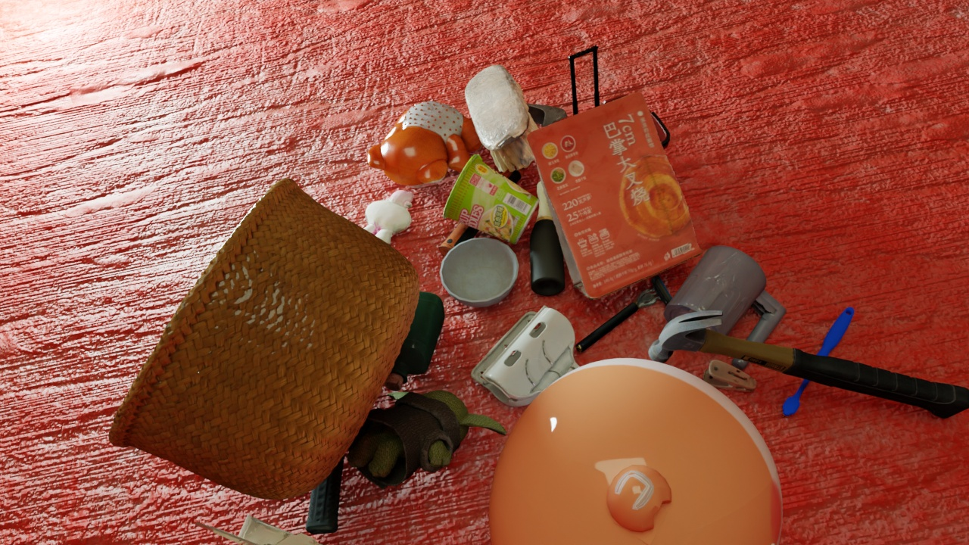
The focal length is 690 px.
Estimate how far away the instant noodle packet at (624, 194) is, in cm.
88.2
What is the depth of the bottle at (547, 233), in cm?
96.9
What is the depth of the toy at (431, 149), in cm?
107.2
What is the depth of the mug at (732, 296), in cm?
85.5
